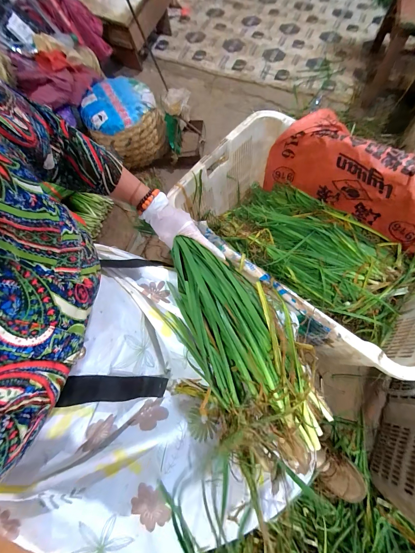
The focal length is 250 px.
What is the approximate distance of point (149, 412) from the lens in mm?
440

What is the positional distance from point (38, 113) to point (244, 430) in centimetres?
45.9

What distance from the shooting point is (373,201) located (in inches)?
29.09

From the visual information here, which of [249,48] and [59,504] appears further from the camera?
[249,48]

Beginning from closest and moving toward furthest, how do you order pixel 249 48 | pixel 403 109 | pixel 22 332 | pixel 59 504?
pixel 22 332
pixel 59 504
pixel 403 109
pixel 249 48

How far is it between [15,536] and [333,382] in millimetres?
798

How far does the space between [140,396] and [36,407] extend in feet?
0.66

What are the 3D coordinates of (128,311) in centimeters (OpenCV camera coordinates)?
(-11.6, 5.1, 37.3)

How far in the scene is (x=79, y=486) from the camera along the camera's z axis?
37.1 centimetres

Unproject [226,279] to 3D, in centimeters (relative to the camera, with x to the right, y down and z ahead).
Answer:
(3.0, 0.3, 40.5)

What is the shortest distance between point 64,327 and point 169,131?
3.818ft

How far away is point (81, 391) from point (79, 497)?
0.657ft

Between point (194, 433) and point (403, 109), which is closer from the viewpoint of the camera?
point (194, 433)

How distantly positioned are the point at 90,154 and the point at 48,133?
0.08 m

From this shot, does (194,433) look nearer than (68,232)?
No

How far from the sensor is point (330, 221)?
82.5 centimetres

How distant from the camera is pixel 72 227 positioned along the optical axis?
235 mm

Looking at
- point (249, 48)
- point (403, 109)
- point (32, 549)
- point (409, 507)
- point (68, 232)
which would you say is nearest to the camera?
point (68, 232)

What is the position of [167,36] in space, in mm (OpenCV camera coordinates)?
(-263, -1567, 1588)

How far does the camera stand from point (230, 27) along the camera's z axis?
164.2 cm

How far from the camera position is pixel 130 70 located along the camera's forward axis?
158.5 cm

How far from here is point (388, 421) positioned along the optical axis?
2.340ft

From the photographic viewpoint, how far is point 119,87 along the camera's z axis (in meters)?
1.01
